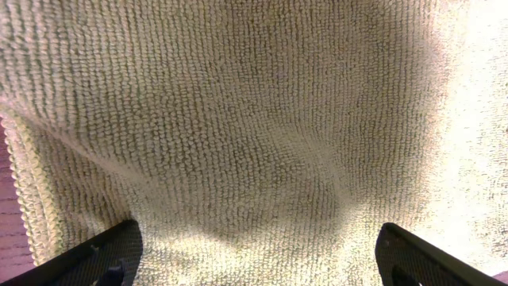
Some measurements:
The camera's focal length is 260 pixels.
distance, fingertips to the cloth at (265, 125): 4.0 centimeters.
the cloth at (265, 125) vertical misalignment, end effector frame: 3.8 centimeters up.
